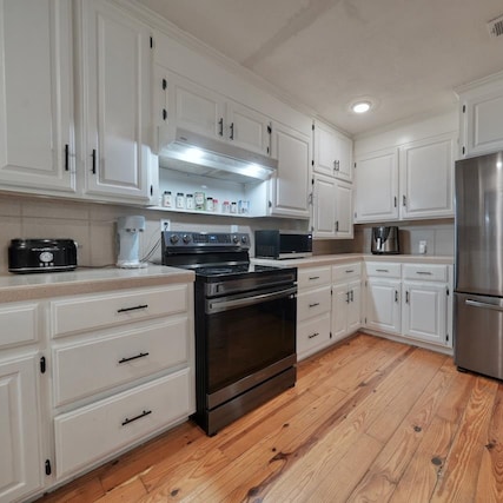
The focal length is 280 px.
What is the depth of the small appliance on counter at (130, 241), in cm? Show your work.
Edges: (131, 215), (130, 268)
Actual size ≈ 32.4 cm
Size in pixels = √((131 − 130)² + (268 − 215)²) = 53 px
Depth = focal length × actual size / size in pixels = 280 × 32.4 / 53 = 171.2 cm
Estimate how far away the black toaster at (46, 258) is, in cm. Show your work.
Edges: (7, 255), (77, 255)
Actual size ≈ 36.4 cm
Size in pixels = 77 − 7 = 70 px
Depth = focal length × actual size / size in pixels = 280 × 36.4 / 70 = 145.6 cm
